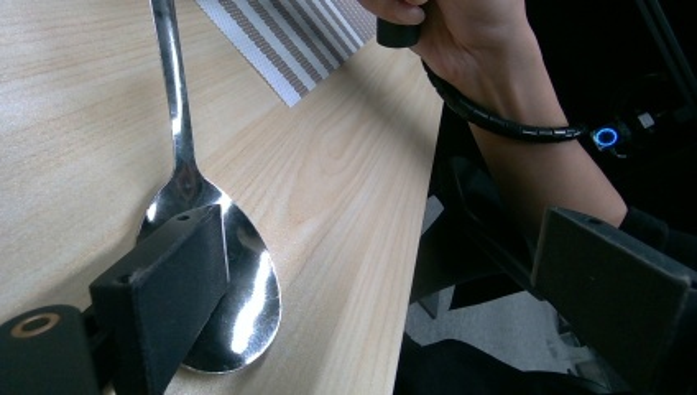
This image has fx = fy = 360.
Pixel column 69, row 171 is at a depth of 86 mm.
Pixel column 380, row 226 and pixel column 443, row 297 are 1380 mm apart.
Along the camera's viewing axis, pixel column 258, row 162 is 136 mm out.
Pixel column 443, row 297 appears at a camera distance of 1451 mm.
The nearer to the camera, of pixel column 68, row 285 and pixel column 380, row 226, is pixel column 68, row 285.
